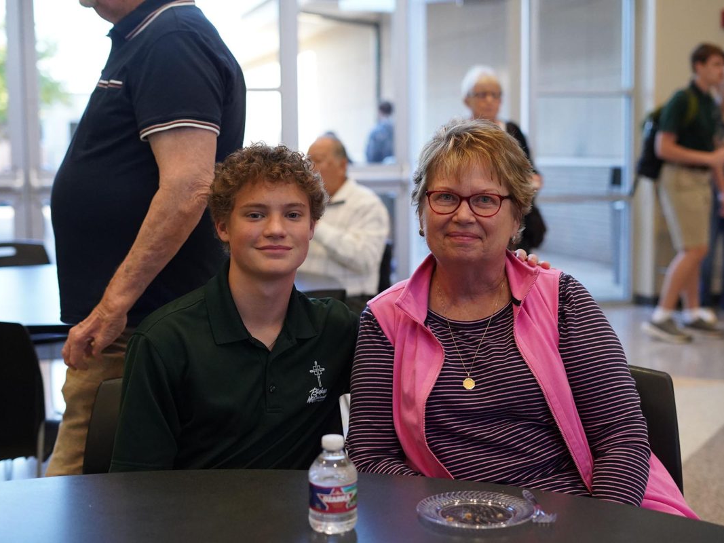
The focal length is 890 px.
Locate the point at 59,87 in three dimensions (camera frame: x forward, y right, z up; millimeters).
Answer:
(5862, -1999, 1217)

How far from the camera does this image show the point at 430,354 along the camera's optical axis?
1.59 metres

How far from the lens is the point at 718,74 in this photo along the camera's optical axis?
18.5 feet

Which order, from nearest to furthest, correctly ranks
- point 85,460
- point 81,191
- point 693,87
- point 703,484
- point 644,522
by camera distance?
point 644,522
point 85,460
point 81,191
point 703,484
point 693,87

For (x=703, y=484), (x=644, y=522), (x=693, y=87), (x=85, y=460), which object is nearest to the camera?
(x=644, y=522)

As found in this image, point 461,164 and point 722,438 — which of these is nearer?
point 461,164

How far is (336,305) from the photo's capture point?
1762 millimetres

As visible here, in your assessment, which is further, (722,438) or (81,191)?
(722,438)

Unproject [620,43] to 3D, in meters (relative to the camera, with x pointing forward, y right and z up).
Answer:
(7.05, 2.06, 1.81)

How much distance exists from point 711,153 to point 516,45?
1.81 meters

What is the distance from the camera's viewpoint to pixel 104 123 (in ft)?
6.11

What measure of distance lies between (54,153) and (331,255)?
297 centimetres

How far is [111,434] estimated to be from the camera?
159 centimetres

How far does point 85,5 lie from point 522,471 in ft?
4.41

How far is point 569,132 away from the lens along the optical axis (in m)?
6.97

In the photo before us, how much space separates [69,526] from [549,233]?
21.2 feet

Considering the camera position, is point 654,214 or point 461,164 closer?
point 461,164

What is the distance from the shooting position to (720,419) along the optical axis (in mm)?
4127

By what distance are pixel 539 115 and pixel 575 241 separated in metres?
1.08

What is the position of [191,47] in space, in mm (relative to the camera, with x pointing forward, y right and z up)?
(1829, -351, 462)

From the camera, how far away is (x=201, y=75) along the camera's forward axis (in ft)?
5.97

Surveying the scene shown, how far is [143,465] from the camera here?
1486mm

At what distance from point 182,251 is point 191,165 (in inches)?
9.0
